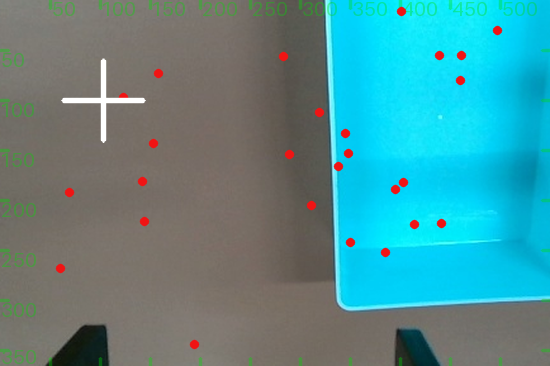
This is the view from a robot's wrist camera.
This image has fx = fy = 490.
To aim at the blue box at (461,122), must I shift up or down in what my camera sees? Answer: up
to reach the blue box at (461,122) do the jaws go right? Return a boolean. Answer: True
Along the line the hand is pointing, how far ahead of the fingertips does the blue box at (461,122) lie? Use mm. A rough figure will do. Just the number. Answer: 351
